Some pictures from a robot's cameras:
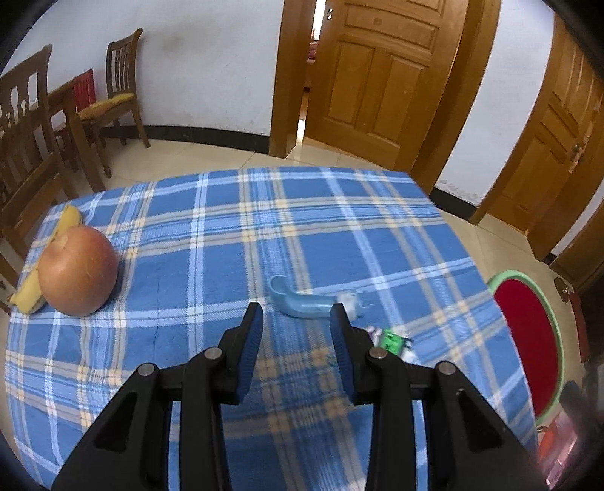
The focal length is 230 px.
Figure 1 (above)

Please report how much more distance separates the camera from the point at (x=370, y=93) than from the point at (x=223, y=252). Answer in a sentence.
Measured from the camera, the point at (x=370, y=93) sits behind the point at (x=223, y=252) by 92.5 centimetres.
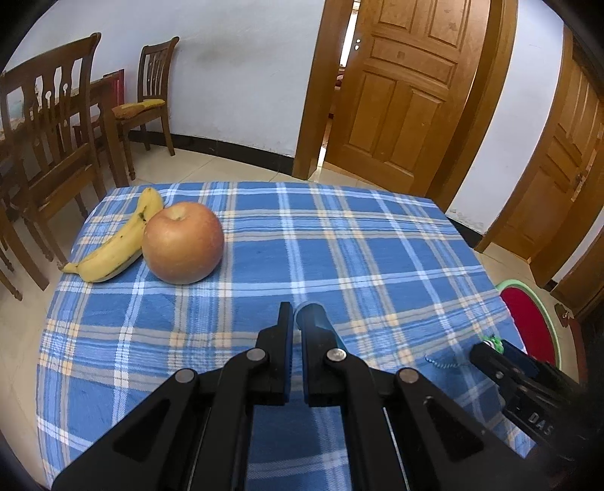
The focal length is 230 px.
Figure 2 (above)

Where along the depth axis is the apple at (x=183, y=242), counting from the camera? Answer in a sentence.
The apple at (x=183, y=242) has a depth from the camera of 15.6 centimetres.
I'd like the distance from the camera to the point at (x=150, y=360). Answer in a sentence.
Along the camera's viewing axis, the point at (x=150, y=360) is 13.5 centimetres out.
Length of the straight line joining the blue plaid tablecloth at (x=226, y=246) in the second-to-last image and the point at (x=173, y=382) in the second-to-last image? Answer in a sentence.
Between the blue plaid tablecloth at (x=226, y=246) in the second-to-last image and the point at (x=173, y=382) in the second-to-last image, the distance is 13.9 centimetres.
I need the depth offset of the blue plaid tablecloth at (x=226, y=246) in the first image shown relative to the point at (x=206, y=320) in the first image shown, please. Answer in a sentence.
With the point at (x=206, y=320) in the first image shown set to zero depth, the blue plaid tablecloth at (x=226, y=246) in the first image shown sits at 4.3 centimetres.
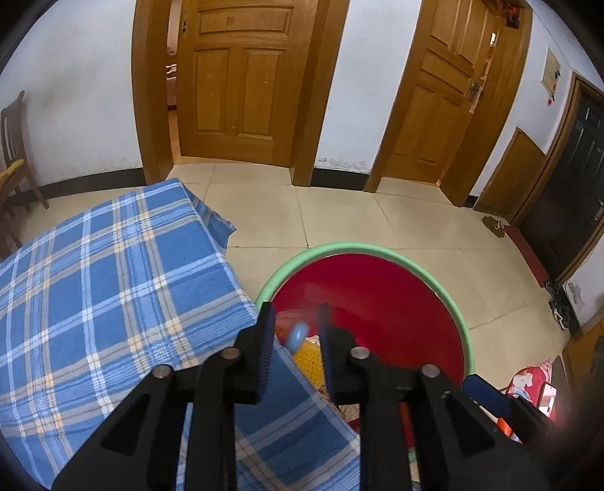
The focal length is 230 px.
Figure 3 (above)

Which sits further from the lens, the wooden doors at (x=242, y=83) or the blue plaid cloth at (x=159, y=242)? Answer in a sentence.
Between the blue plaid cloth at (x=159, y=242) and the wooden doors at (x=242, y=83), the object deeper in the scene is the wooden doors.
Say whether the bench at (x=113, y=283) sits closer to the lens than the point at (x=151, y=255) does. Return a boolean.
True
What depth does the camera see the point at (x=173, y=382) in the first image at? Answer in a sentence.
From where the picture was taken, the point at (x=173, y=382) in the first image is about 6.6 centimetres away.
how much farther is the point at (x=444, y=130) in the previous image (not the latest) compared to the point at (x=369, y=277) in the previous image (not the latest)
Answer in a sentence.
Taking the point at (x=369, y=277) in the previous image (not the latest) as the reference, the point at (x=444, y=130) in the previous image (not the latest) is farther away by 83.4 centimetres.
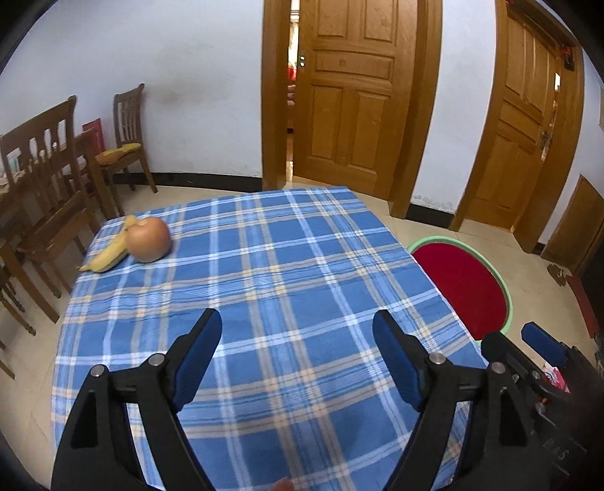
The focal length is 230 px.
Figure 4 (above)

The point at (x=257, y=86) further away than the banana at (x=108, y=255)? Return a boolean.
True
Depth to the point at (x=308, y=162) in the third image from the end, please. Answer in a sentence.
The point at (x=308, y=162) in the third image from the end is at a depth of 134.7 centimetres.
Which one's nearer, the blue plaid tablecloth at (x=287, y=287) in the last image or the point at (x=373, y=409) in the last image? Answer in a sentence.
Of the blue plaid tablecloth at (x=287, y=287) in the last image and the point at (x=373, y=409) in the last image, the lower depth value goes to the point at (x=373, y=409) in the last image.
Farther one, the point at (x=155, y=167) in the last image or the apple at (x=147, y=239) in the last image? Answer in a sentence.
Between the point at (x=155, y=167) in the last image and the apple at (x=147, y=239) in the last image, the greater distance from the camera belongs to the point at (x=155, y=167) in the last image.
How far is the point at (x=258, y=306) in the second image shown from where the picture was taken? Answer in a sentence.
The depth of the point at (x=258, y=306) in the second image shown is 18.8 centimetres.
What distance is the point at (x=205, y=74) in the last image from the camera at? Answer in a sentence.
From where the picture was taken, the point at (x=205, y=74) in the last image is about 106.5 centimetres away.
